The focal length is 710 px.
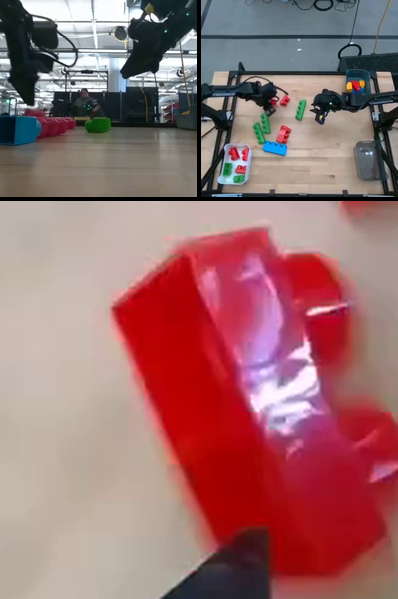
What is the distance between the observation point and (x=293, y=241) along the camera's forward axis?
0.500 ft

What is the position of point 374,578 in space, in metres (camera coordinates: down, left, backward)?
(0.040, -0.039, -0.154)

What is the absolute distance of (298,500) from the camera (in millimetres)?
111

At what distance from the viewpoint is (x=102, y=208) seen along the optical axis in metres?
0.157

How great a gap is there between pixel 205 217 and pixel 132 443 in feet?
0.167

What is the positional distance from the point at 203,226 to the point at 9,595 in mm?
92

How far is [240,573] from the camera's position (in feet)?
0.269

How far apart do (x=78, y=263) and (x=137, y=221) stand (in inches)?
0.61

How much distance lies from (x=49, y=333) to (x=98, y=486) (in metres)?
0.035

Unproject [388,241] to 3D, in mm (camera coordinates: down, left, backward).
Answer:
(-34, -40, -150)

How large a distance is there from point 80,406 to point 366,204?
2.95 inches

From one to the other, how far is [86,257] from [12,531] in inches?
2.47

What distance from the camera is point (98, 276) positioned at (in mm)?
158

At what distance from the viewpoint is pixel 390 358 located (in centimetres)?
15.1

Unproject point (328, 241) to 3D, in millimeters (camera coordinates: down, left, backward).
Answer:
(-33, -28, -152)

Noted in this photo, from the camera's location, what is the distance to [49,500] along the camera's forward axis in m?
0.161

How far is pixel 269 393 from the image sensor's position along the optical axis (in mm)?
112

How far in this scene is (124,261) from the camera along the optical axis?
157mm
